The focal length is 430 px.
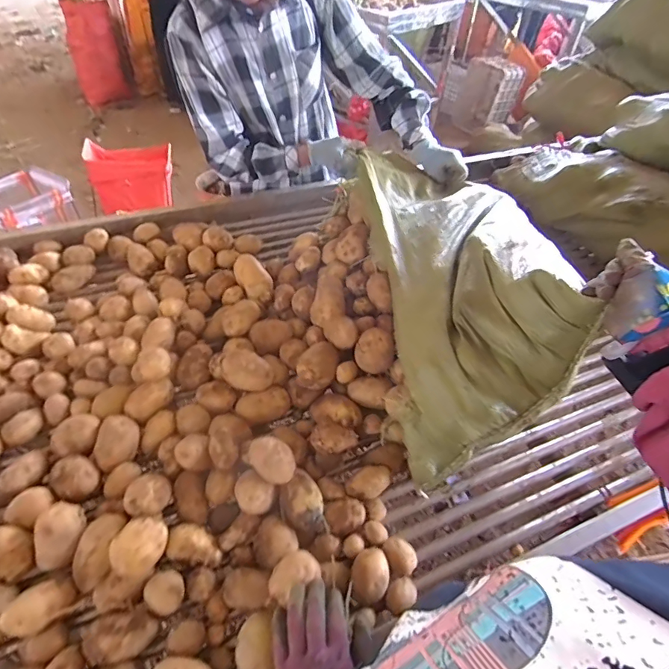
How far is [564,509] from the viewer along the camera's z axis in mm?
704

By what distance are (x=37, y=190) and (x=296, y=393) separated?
1479 mm

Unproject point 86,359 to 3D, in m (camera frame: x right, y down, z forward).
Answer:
(-0.450, 0.046, 0.785)

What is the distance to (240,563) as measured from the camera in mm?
602

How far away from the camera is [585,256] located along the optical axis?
124.6 cm

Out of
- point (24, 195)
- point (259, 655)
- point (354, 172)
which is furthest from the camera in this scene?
point (24, 195)

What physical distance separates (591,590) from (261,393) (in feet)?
1.74

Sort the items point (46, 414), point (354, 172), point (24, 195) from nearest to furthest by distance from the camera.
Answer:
point (46, 414)
point (354, 172)
point (24, 195)

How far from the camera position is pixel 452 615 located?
1.056 ft

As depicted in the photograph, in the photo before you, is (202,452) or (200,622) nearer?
(200,622)

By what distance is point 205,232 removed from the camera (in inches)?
40.27

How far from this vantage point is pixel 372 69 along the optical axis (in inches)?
41.04

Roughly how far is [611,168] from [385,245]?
2.741ft

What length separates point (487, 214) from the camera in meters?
0.82

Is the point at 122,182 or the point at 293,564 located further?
the point at 122,182

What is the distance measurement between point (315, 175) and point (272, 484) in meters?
0.91

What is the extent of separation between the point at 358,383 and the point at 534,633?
0.49 meters

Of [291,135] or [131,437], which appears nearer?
[131,437]

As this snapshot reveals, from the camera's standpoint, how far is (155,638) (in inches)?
21.26

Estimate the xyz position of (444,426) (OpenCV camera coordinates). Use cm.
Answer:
(16.0, 13.4, 62.7)

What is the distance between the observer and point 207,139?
101.6 centimetres

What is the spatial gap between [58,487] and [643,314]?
78.8 centimetres

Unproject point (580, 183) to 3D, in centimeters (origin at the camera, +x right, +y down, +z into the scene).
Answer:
(66.9, -41.1, 117.4)
